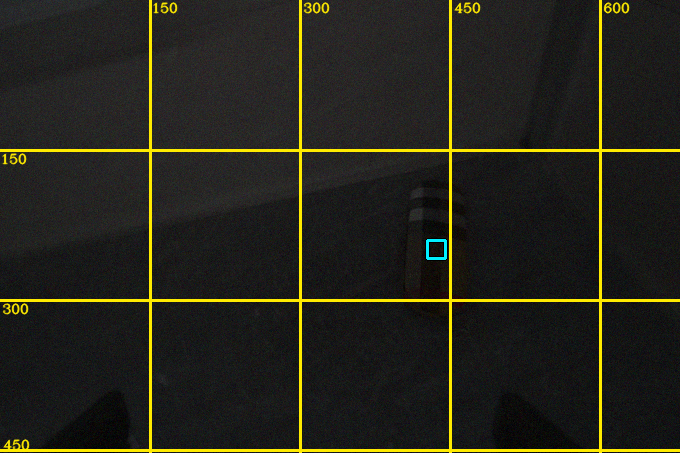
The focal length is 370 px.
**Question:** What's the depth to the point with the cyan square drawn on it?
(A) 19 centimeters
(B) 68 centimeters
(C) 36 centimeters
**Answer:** C

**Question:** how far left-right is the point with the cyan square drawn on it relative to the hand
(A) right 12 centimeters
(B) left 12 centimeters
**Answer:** A

